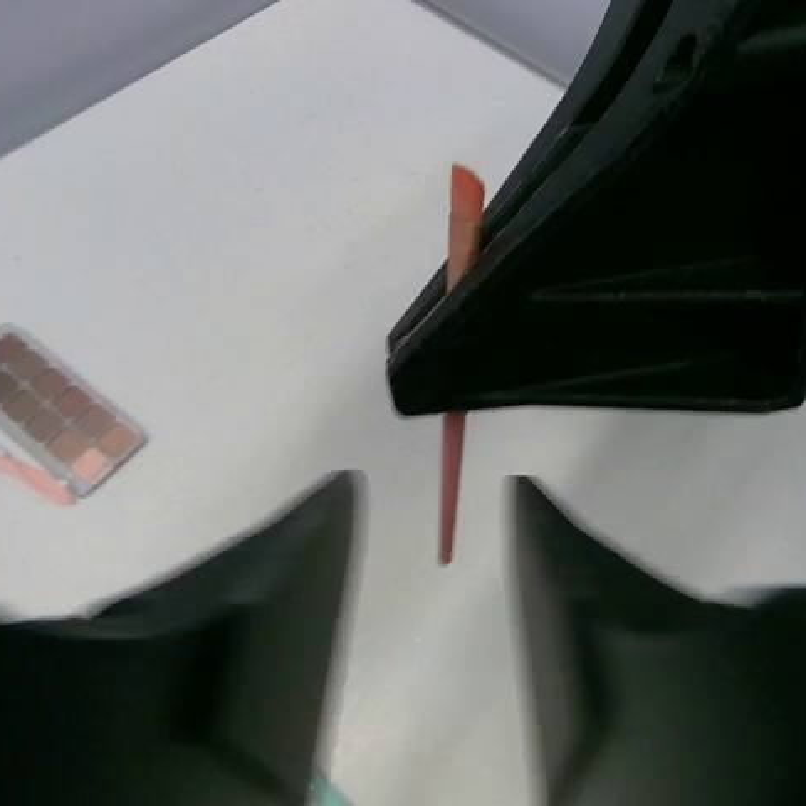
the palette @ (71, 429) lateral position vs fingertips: left by 236 mm
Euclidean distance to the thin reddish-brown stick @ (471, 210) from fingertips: 61 mm
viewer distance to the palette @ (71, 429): 404 mm
